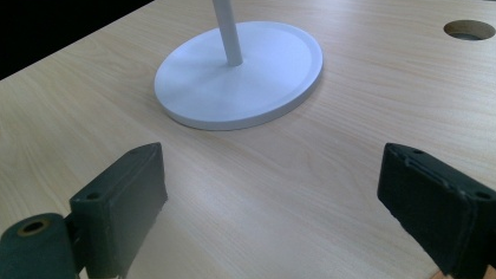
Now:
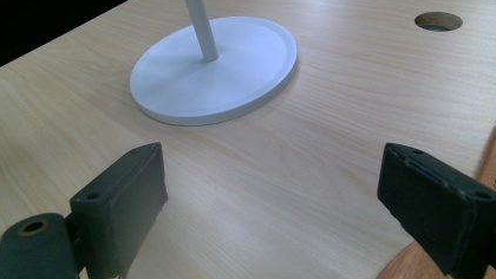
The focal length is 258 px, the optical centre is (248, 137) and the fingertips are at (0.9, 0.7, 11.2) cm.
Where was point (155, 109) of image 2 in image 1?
[180, 113]
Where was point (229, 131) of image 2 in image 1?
[256, 138]
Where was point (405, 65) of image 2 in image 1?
[435, 75]
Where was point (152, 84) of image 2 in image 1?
[177, 88]
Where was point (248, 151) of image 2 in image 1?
[275, 159]
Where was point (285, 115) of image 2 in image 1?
[312, 123]
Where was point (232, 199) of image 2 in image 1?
[259, 206]
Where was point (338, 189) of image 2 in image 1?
[368, 201]
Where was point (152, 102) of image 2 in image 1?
[177, 105]
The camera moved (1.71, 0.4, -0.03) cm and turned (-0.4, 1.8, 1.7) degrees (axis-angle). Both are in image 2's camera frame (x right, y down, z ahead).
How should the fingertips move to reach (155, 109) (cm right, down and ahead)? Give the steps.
Match in image 1: (180, 113)
Lens distortion: small, but the point shifts too little to triangulate reliably
Depth by eye ~ 26.9 cm
Right of the camera = (x - centre x) * depth / focal length = (155 - 248) * 26.9 / 258 = -9.7 cm
Down from the camera = (y - centre y) * depth / focal length = (109 - 137) * 26.9 / 258 = -2.9 cm
From the fingertips = (right, down, depth) - fingertips = (-9.7, -2.9, 26.9) - (0.9, 0.7, 11.2) = (-10.6, -3.6, 15.7) cm
Between the fingers? no
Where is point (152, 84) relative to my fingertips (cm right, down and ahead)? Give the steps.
Match in image 1: (177, 88)
Lens distortion: small
Corrected for the turn = (177, 88) rotated by (0.4, -1.8, -1.7) degrees = (167, 88)
Shift in x = 167 - 152 = 15 px
Pixels from centre = 167 - 248 = -81 px
Depth = (focal length * move right - pixels from centre * move ahead) / shift = (258 * 1.71 - (-81) * (-0.03)) / 15 = (441.18 - 2.43) / 15 = 438.75 / 15 = 29.2 cm
Right of the camera = (x - centre x) * depth / focal length = (152 - 248) * 29.2 / 258 = -10.9 cm
Down from the camera = (y - centre y) * depth / focal length = (84 - 137) * 29.2 / 258 = -6.0 cm
From the fingertips = (right, down, depth) - fingertips = (-10.9, -6.0, 29.2) - (0.9, 0.7, 11.2) = (-11.8, -6.7, 18.0) cm
Between the fingers? no
